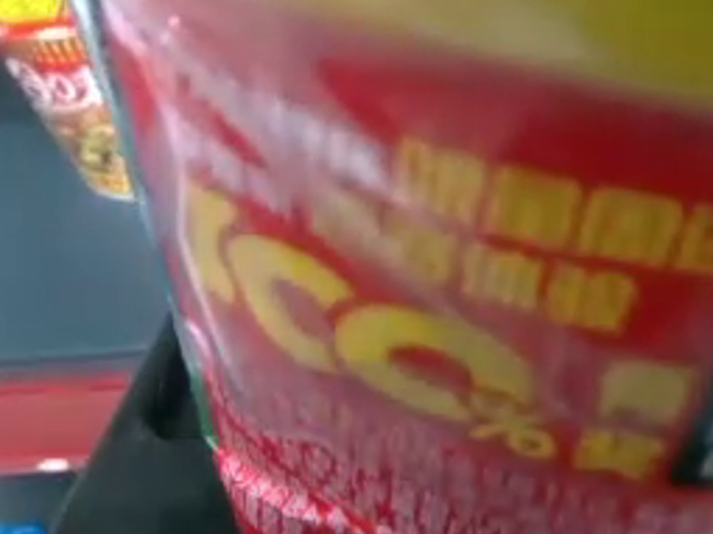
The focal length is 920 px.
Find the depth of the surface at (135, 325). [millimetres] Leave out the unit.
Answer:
362
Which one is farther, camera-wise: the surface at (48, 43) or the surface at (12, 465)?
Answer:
surface at (12, 465)
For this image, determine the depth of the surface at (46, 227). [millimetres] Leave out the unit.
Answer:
394
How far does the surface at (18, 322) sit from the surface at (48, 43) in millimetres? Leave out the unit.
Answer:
113
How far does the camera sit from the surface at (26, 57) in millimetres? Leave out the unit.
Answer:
324
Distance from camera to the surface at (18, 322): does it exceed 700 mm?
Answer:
No.
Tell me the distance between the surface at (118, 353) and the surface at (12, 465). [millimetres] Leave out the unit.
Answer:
62
